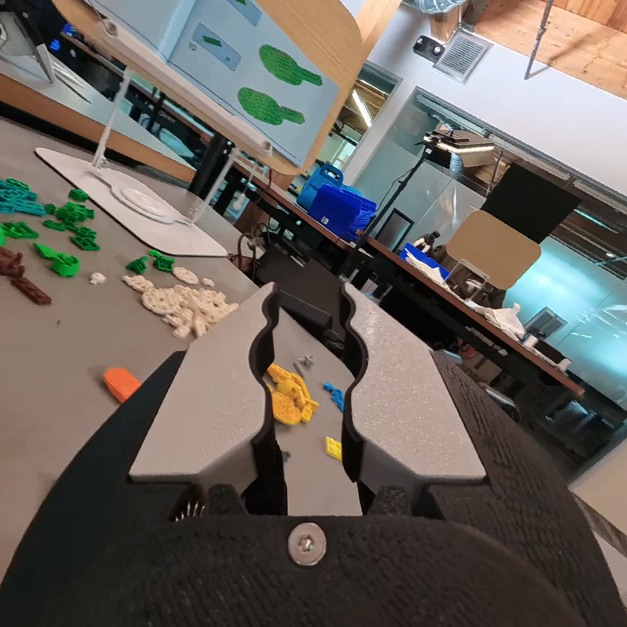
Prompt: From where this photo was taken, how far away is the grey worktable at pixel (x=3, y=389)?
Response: 0.15 meters

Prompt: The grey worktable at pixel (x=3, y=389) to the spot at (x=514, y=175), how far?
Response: 1.60 meters

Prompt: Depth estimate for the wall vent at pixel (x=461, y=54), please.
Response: 3.39 meters

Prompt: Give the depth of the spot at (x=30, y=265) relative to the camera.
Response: 0.23 meters

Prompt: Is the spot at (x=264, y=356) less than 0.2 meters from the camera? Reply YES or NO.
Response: YES

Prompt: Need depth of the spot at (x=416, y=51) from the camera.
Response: 3.51 meters

